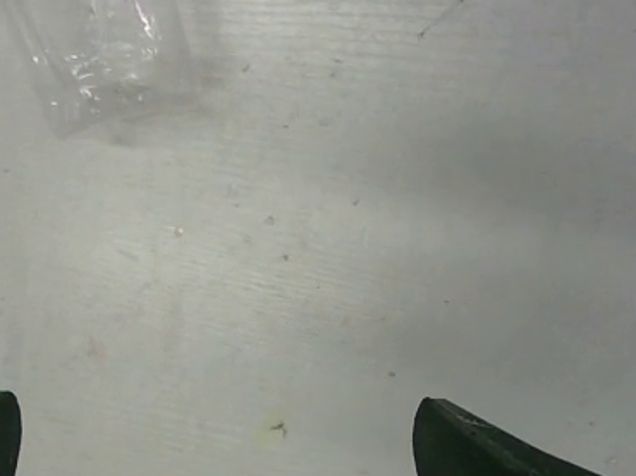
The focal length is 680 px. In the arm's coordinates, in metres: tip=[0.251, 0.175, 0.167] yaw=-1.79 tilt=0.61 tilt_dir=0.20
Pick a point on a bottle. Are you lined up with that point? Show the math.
Bottle: pixel (95, 21)
Spot straight below the gripper: (320, 259)
Gap right in the picture: about -0.103 m
Gap up in the picture: about 0.099 m
Picture right, in the arm's axes = (cos(yaw), sin(yaw)) = (cos(-1.79), sin(-1.79)) = (-0.217, -0.976)
Picture up, in the arm's axes = (-sin(yaw), cos(yaw)) = (0.976, -0.217)
Move = gap right * picture right + gap up * picture up = -0.103 * (-0.217, -0.976) + 0.099 * (0.976, -0.217) = (0.119, 0.079) m
New position = tip + move = (0.251, 0.175) + (0.119, 0.079) = (0.370, 0.254) m
Length of the move = sqrt(0.119^2 + 0.079^2) = 0.143 m
Lined up (within 0.02 m)? 0.143 >= 0.02, so no
